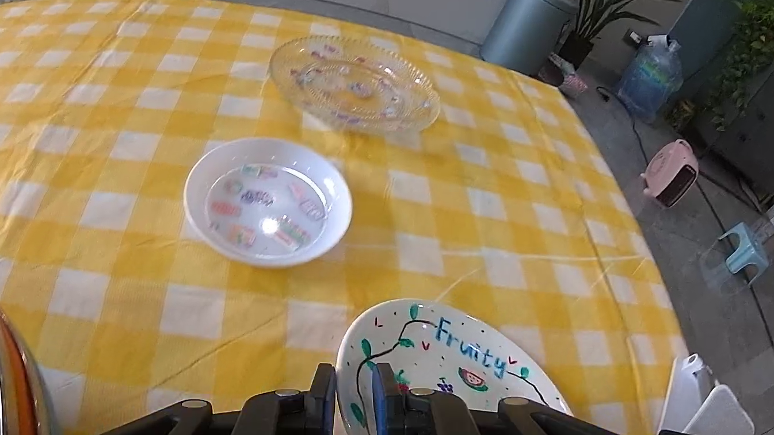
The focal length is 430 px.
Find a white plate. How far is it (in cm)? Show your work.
Pixel: (269, 203)
Opposite edges: (184, 202), (351, 202)
Apparent size = 351 − 184 = 167 px
Real size ≈ 9.6 cm
Depth = focal length × real size / apparent size = 430 × 9.6 / 167 = 24.7 cm
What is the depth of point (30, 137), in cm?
22.4
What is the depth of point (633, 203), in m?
1.236
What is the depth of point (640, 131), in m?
1.668
